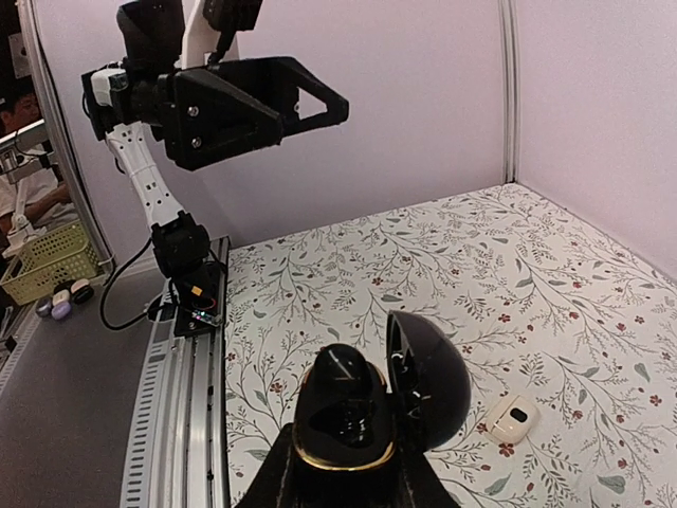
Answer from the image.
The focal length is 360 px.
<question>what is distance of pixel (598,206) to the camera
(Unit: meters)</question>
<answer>Approximately 0.598 m.</answer>
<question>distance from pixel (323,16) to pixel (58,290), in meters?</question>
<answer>approx 0.841 m</answer>
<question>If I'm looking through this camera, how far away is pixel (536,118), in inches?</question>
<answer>Approximately 28.0 in.</answer>
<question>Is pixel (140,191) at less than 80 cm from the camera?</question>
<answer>yes</answer>
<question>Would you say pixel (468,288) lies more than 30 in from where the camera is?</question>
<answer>no</answer>
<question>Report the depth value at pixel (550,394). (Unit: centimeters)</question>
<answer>Depth: 33.4 cm.</answer>
